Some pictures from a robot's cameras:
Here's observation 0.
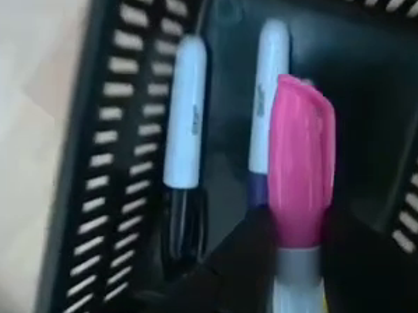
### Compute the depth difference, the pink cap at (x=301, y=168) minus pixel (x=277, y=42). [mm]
About -47mm.

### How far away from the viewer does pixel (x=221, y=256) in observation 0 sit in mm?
About 79mm.

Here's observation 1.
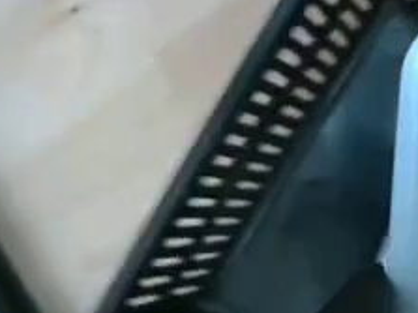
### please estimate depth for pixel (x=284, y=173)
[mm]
About 215mm.

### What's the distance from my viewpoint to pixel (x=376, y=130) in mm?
About 201mm.

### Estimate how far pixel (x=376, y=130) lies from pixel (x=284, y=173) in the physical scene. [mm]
About 36mm.

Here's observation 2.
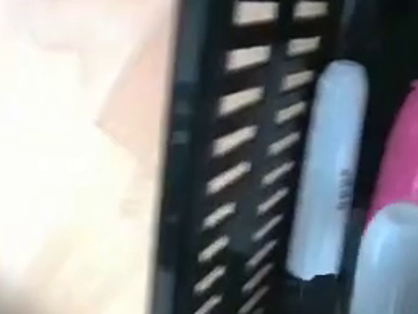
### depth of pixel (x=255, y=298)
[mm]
About 129mm.

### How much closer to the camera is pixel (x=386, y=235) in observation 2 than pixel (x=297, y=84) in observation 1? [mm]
117mm.

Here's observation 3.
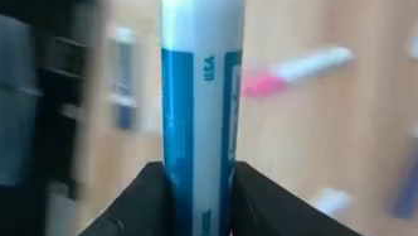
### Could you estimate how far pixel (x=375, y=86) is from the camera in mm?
About 270mm.

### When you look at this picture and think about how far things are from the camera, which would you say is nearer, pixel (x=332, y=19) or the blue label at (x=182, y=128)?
The blue label at (x=182, y=128).

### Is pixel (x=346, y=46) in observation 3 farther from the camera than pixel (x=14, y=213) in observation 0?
Yes.

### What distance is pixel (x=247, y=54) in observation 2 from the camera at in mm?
About 86mm.

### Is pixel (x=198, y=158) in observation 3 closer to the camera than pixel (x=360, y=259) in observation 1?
Yes.

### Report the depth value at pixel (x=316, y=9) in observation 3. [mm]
About 305mm.

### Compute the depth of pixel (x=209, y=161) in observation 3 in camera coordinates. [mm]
About 88mm.

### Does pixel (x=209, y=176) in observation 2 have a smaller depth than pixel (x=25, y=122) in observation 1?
Yes.

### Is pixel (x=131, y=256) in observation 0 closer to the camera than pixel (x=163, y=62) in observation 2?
No.

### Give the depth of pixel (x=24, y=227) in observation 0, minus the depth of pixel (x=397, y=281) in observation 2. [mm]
120mm.

